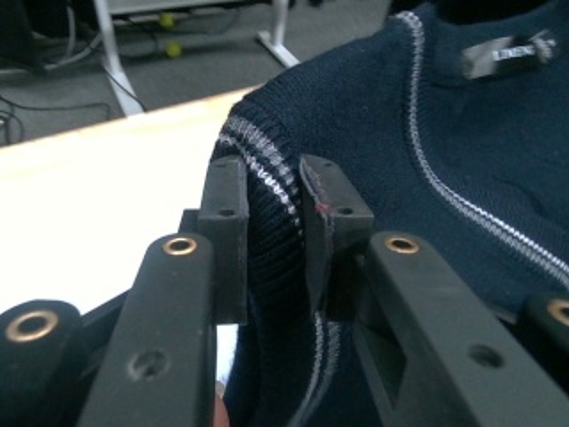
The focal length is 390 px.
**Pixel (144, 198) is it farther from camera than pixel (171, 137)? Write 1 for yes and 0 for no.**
0

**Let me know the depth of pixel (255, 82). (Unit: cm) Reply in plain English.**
Pixel (255, 82) has a depth from the camera of 163.8 centimeters.

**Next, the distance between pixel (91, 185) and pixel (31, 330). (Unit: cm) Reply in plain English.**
Pixel (91, 185) and pixel (31, 330) sit about 28.1 centimeters from each other.

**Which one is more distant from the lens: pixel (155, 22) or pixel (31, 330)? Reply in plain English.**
Between pixel (155, 22) and pixel (31, 330), the greater distance from the camera belongs to pixel (155, 22).

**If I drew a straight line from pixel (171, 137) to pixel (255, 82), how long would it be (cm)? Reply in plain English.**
Pixel (255, 82) lies at a distance from pixel (171, 137) of about 134.6 centimeters.

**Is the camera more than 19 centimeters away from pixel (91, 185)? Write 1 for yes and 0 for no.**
1

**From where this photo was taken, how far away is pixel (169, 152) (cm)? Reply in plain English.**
From the look of it, pixel (169, 152) is 36.3 centimeters from the camera.

